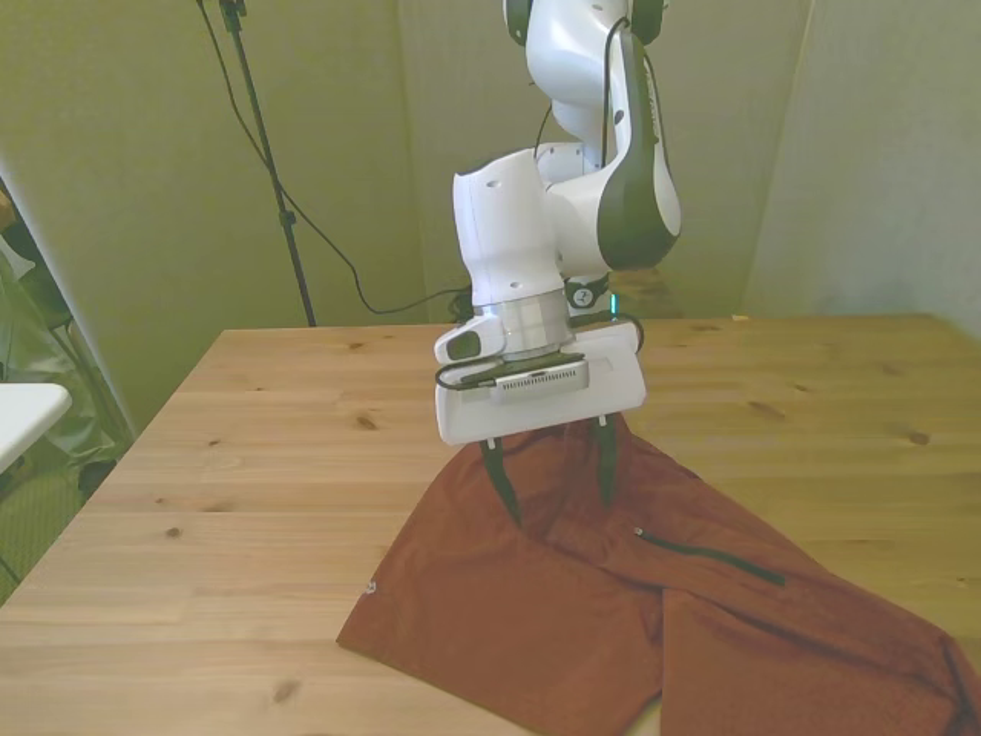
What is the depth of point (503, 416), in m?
0.565
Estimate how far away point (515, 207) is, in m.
0.506
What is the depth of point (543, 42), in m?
0.635
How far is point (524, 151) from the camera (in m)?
0.522
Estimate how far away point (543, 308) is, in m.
0.524
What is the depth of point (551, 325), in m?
0.530
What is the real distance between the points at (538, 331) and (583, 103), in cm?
30.5
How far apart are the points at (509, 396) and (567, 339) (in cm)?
7.6
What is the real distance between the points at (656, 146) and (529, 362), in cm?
23.7
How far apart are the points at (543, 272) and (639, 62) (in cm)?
24.3
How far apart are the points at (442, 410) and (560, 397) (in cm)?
11.2
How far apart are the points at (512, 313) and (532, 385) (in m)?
0.077
